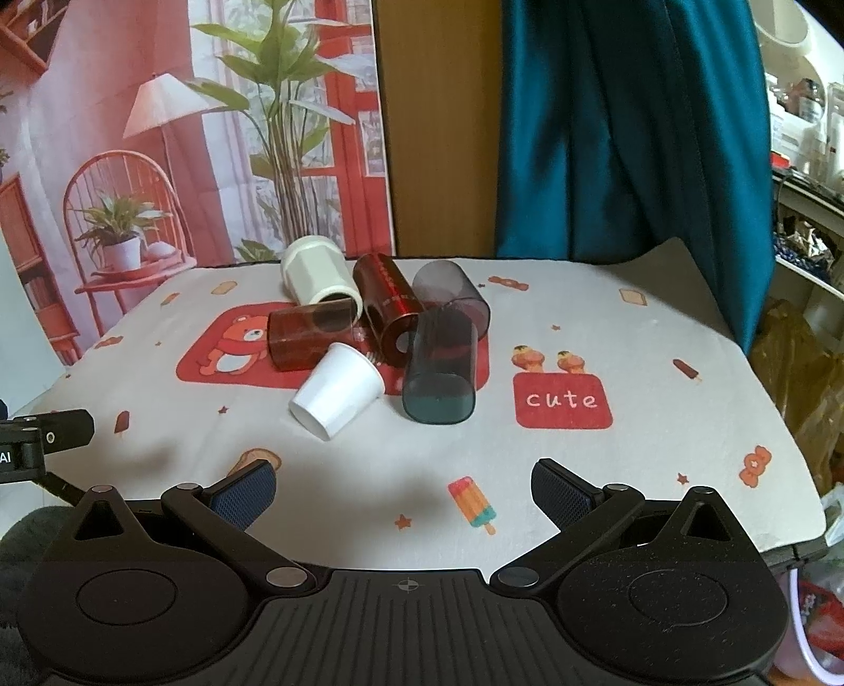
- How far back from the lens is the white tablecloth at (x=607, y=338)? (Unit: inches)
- 16.7 inches
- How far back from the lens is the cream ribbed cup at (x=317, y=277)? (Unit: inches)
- 17.4 inches
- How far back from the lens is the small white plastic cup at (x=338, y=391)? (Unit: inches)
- 12.6 inches
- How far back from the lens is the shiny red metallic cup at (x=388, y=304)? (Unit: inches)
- 16.1 inches
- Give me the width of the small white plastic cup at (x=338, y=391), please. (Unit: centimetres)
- 5.5 centimetres
